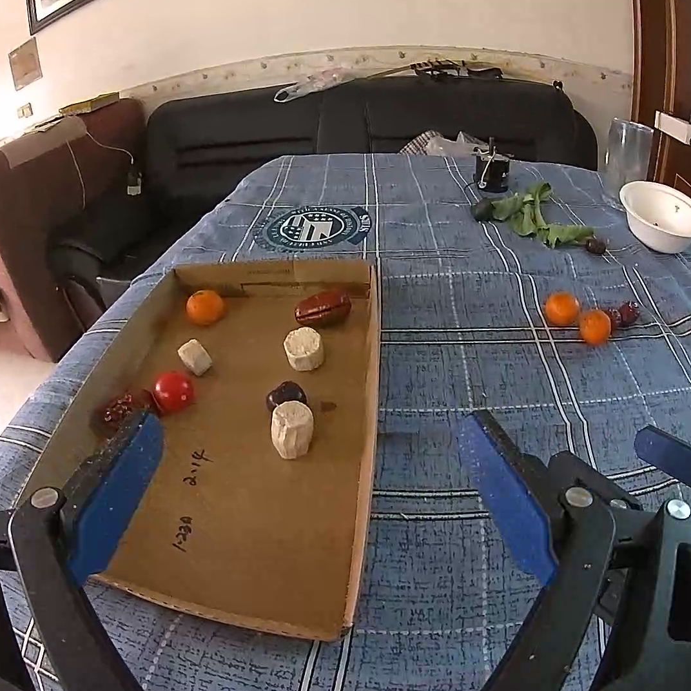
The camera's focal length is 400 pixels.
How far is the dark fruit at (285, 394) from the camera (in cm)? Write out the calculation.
Physical span ≈ 2.6 cm
Endpoints: (265, 400), (303, 390)
Apparent span = √((303 - 265)² + (400 - 390)²) = 39 px
Depth = focal length · physical span / apparent span = 400 · 2.6 / 39 = 26.7 cm
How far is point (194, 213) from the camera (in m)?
1.545
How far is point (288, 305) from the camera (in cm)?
37.2
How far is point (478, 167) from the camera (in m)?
0.574
